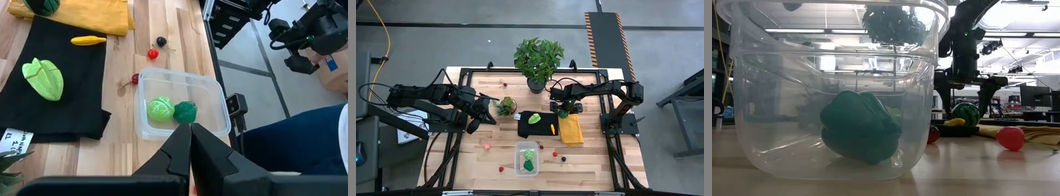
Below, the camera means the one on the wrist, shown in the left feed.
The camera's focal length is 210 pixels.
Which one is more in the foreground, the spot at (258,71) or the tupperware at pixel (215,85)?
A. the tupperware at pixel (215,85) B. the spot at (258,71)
A. the tupperware at pixel (215,85)
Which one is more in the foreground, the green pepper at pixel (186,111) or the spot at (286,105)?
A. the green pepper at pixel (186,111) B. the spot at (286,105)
A. the green pepper at pixel (186,111)
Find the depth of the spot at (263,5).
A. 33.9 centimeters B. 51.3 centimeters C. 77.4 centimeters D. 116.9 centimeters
C. 77.4 centimeters
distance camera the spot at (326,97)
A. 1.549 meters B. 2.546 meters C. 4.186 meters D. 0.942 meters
B. 2.546 meters
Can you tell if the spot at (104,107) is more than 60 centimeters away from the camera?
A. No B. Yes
A. No
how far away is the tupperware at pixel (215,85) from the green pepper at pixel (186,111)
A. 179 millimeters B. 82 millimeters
B. 82 millimeters
